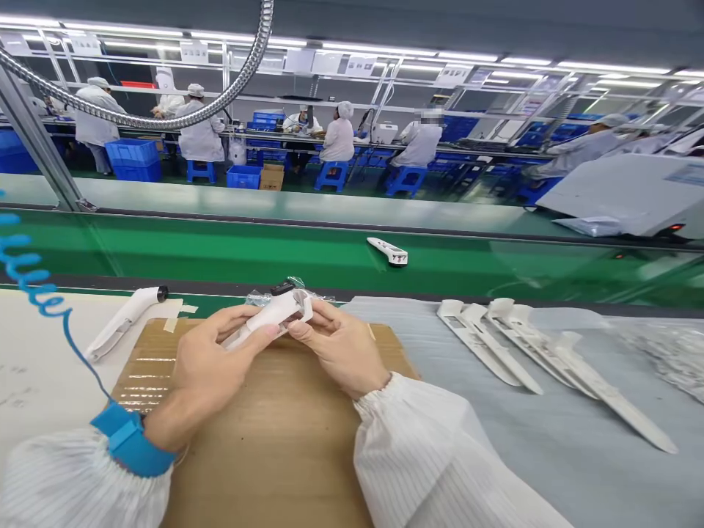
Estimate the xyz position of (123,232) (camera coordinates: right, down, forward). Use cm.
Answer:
(-70.7, -13.8, 52.9)

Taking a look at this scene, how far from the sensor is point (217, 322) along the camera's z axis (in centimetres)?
20.4

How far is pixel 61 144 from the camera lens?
2333mm

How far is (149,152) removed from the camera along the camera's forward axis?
7.206 feet

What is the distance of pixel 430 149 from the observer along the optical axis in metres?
3.608

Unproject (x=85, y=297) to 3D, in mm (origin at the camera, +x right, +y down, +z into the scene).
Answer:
(-386, 72, 226)

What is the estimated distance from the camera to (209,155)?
8.286ft

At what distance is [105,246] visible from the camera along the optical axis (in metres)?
0.534

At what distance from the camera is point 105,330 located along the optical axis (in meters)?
0.191

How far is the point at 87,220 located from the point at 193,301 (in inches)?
23.59

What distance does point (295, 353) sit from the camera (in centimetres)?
29.9

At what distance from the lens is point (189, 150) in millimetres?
2386

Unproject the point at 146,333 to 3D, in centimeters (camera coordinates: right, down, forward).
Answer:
(-26.3, 12.8, 23.2)
